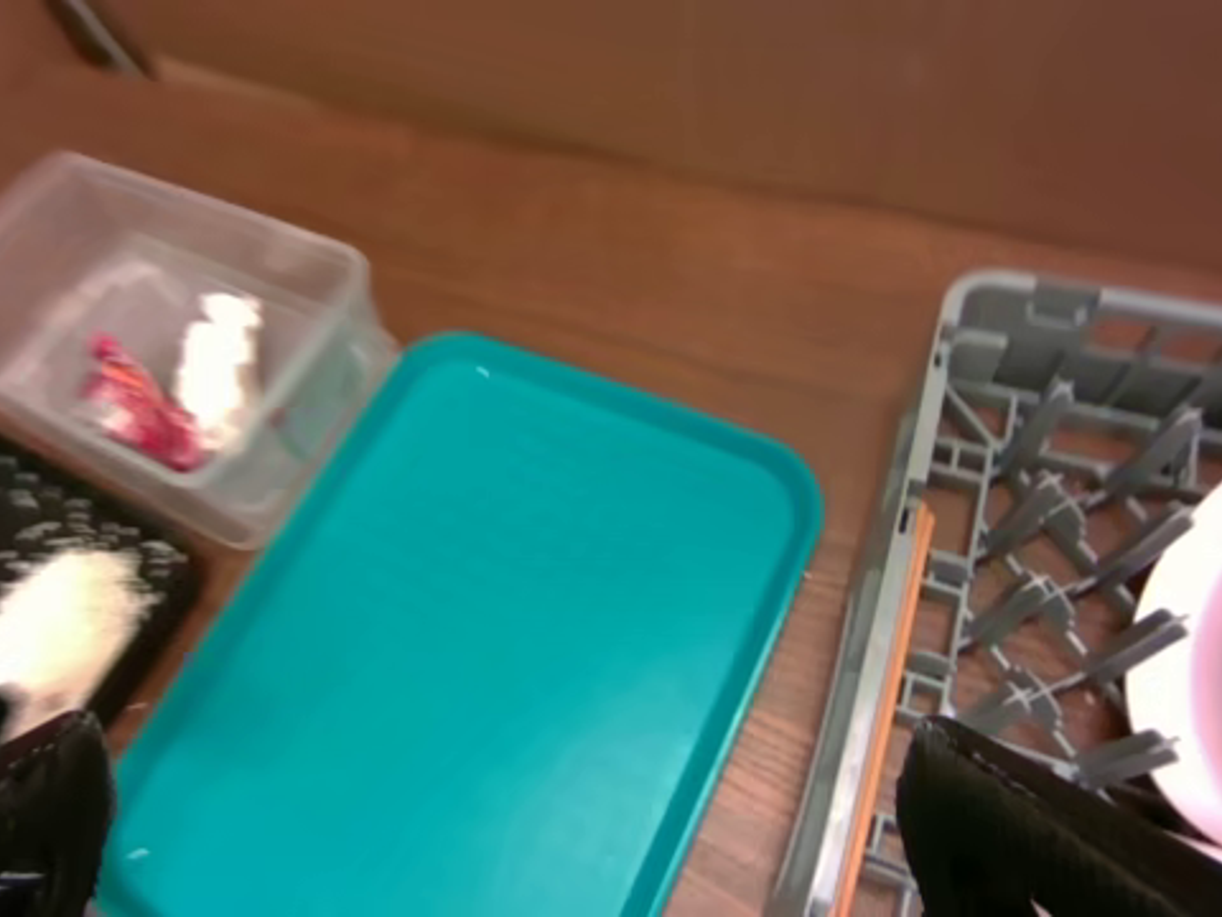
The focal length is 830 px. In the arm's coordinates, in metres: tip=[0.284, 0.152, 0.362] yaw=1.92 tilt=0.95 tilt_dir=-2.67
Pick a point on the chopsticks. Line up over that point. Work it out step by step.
Chopsticks: pixel (892, 689)
Where the gripper would land: (634, 880)
Error right in the picture ~ 0.121 m
Error up in the picture ~ 0.071 m
Picture right, in the arm's axes = (cos(yaw), sin(yaw)) = (cos(1.92), sin(1.92)) = (-0.342, 0.940)
Picture up, in the arm's axes = (-sin(yaw), cos(yaw)) = (-0.940, -0.342)
Move = error right * picture right + error up * picture up = 0.121 * (-0.342, 0.940) + 0.071 * (-0.940, -0.342) = (-0.108, 0.089) m
Goal = tip + move = (0.284, 0.152) + (-0.108, 0.089) = (0.176, 0.241) m
Distance to move = sqrt((-0.108)**2 + 0.089**2) = 0.140 m
Lined up before the move (within 0.02 m)? 0.140 >= 0.02, so no
